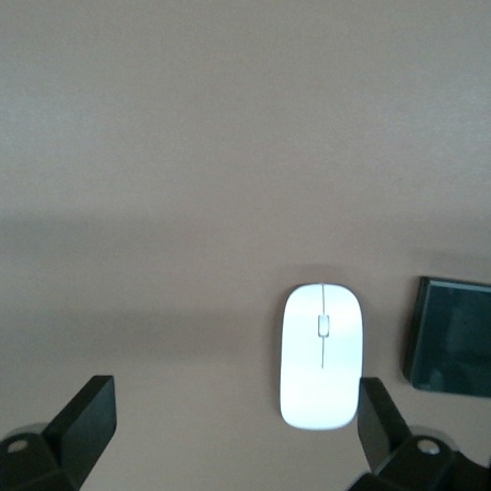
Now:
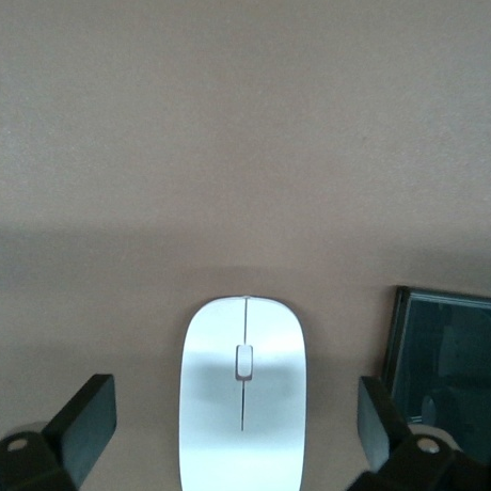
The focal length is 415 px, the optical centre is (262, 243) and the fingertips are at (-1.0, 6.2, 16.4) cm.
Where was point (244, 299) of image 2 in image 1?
[321, 285]
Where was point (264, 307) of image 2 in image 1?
[334, 291]
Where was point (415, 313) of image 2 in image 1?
[433, 295]
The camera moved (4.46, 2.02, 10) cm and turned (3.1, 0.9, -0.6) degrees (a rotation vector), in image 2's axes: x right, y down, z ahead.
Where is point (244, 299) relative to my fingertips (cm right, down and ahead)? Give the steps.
Match in image 1: (321, 285)
Lens distortion: small
With the camera's turn undone = (321, 285) rotated by (-3.1, -0.9, 0.6) degrees = (314, 308)
Parallax in x = 314 - 244 = 70 px
Pixels from centre = 314 - 262 = 52 px
Depth = (focal length * move right - pixels from centre * move ahead) / parallax = (415 * 4.46 - 52 * 10) / 70 = (1850.9 - 520) / 70 = 1330.9 / 70 = 19.0 cm
Right of the camera = (x - centre x) * depth / focal length = (244 - 262) * 19.0 / 415 = -0.8 cm
Down from the camera = (y - centre y) * depth / focal length = (299 - 243) * 19.0 / 415 = 2.6 cm
Offset = (right, down, depth) - fingertips = (-0.8, 2.6, 19.0) - (-1.0, 6.2, 16.4) = (0.2, -3.6, 2.6) cm
Between the fingers? no
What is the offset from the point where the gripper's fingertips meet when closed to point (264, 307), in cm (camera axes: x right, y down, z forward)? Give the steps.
Match in image 1: (334, 291)
Lens distortion: small
With the camera's turn undone = (334, 291) rotated by (-3.1, -0.9, 0.6) degrees = (327, 314)
Parallax in x = 327 - 264 = 63 px
Pixels from centre = 327 - 262 = 65 px
Depth = (focal length * move right - pixels from centre * move ahead) / parallax = (415 * 4.46 - 65 * 10) / 63 = (1850.9 - 650) / 63 = 1200.9 / 63 = 19.1 cm
Right of the camera = (x - centre x) * depth / focal length = (264 - 262) * 19.1 / 415 = 0.1 cm
Down from the camera = (y - centre y) * depth / focal length = (307 - 243) * 19.1 / 415 = 2.9 cm
Offset = (right, down, depth) - fingertips = (0.1, 2.9, 19.1) - (-1.0, 6.2, 16.4) = (1.1, -3.3, 2.7) cm
Between the fingers? no
